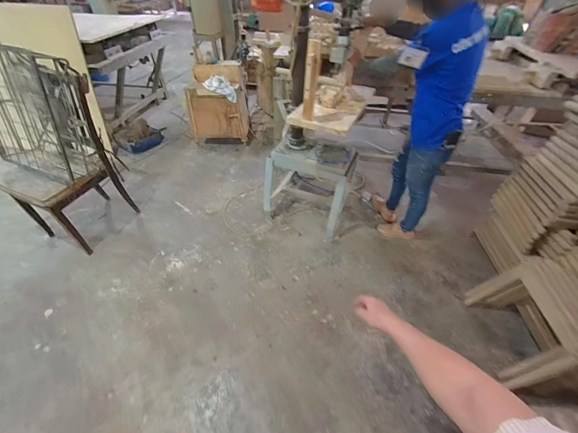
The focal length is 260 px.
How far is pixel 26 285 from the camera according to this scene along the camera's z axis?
5.106 feet

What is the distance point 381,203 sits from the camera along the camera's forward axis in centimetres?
198.3

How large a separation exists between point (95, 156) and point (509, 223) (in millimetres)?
2523

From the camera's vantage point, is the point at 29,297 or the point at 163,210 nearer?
the point at 29,297

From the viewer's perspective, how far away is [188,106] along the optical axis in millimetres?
2382

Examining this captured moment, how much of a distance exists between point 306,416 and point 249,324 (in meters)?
0.50

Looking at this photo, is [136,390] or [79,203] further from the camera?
[79,203]

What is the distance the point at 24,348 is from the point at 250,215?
1.43m

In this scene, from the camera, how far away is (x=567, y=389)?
3.668 feet

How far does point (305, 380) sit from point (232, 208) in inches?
51.25

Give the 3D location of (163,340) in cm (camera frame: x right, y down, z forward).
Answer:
(-66.4, 65.8, 135.6)

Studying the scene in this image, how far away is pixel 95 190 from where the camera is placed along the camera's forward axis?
2.03m

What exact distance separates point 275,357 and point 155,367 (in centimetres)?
59.1

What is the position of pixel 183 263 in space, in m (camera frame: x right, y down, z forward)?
(-0.700, 0.311, 1.704)

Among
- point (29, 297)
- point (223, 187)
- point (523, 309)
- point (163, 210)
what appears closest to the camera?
point (523, 309)

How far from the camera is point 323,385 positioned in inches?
47.16

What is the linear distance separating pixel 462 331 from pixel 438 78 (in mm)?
1266

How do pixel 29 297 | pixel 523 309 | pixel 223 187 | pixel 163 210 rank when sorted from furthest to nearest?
pixel 223 187 > pixel 163 210 > pixel 29 297 > pixel 523 309

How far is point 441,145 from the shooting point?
124.0 cm

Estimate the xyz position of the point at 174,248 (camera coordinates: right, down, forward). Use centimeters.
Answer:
(-79.7, 22.3, 178.6)

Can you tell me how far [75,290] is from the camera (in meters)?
1.55

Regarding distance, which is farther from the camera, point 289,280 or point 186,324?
point 289,280

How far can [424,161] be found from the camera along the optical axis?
1.35m
